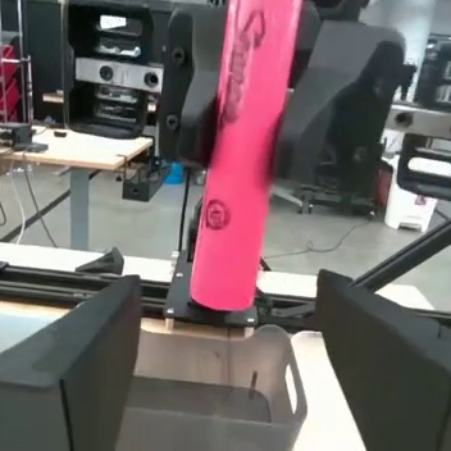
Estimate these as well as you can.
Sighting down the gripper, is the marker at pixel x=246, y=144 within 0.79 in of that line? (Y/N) N
